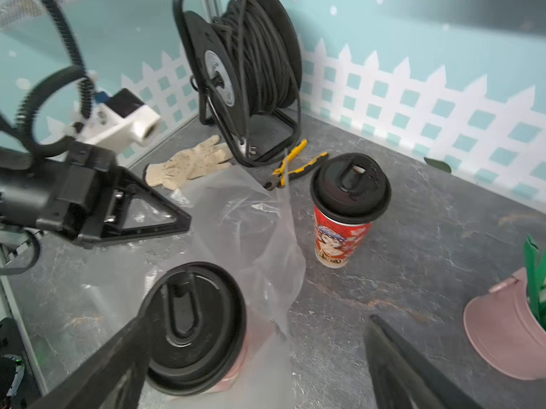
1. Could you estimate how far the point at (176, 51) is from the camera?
Approximately 62.5 cm
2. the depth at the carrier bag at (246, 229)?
Approximately 45.9 cm
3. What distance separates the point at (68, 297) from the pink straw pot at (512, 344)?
Approximately 64.7 cm
